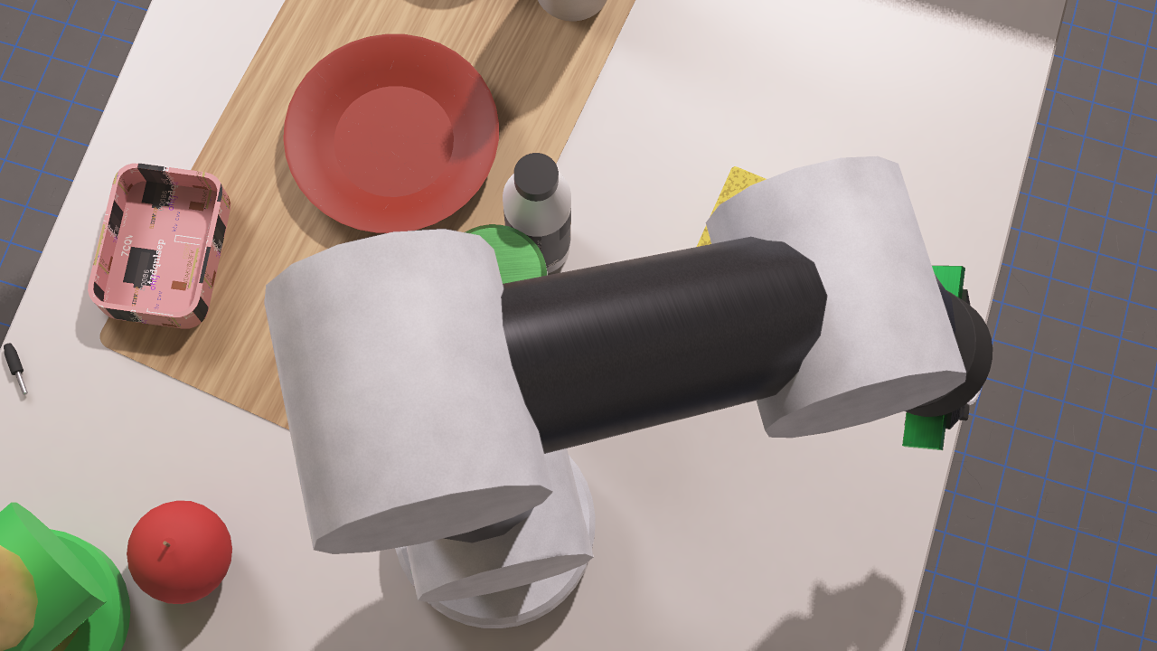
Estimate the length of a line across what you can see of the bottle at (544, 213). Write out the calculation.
True size ≈ 4.6 cm
Edges: (503, 213), (570, 213)
Size in the image = 570 - 503 = 67 px
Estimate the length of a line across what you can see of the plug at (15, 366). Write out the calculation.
True size ≈ 4.1 cm
Edges: (7, 343), (25, 394)
Size in the image = sqrt((25 - 7)^2 + (394 - 343)^2) = 54 px
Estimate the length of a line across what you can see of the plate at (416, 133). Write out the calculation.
True size ≈ 16.2 cm
Edges: (284, 133), (498, 133)
Size in the image = 498 - 284 = 214 px
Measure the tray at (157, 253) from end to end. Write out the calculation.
True size ≈ 12.0 cm
Edges: (143, 322), (176, 168)
Size in the image = sqrt((176 - 143)^2 + (322 - 168)^2) = 157 px
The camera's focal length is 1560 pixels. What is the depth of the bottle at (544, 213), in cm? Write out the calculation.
Depth = focal length * true size / size in the image = 1560 * 4.6 / 67 = 107.1 cm
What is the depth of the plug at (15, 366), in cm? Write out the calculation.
Depth = focal length * true size / size in the image = 1560 * 4.1 / 54 = 118.4 cm
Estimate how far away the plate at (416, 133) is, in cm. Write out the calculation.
Depth = focal length * true size / size in the image = 1560 * 16.2 / 214 = 118.1 cm
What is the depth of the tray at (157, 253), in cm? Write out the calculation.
Depth = focal length * true size / size in the image = 1560 * 12.0 / 157 = 119.2 cm
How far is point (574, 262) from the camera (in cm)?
118.1
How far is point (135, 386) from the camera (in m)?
1.150
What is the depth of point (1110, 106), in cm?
223.6
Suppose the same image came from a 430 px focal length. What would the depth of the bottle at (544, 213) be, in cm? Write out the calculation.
Depth = focal length * true size / size in the image = 430 * 4.6 / 67 = 29.5 cm
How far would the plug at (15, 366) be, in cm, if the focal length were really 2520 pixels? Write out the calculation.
Depth = focal length * true size / size in the image = 2520 * 4.1 / 54 = 191.3 cm
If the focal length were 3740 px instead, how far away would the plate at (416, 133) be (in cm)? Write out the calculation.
Depth = focal length * true size / size in the image = 3740 * 16.2 / 214 = 283.1 cm
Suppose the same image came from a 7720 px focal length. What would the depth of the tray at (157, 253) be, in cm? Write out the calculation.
Depth = focal length * true size / size in the image = 7720 * 12.0 / 157 = 590.1 cm
